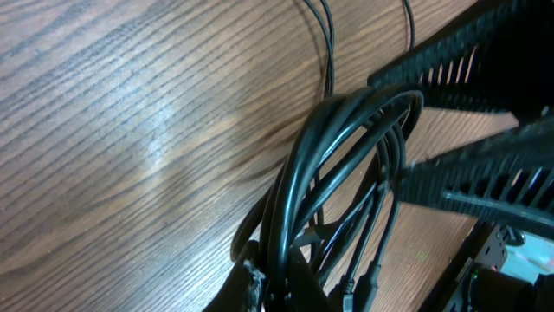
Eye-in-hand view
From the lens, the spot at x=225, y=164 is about 9.8in away.
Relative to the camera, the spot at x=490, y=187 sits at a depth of 3.7in.
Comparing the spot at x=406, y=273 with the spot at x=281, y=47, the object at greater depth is the spot at x=406, y=273.
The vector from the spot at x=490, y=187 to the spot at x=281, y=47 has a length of 8.9in.
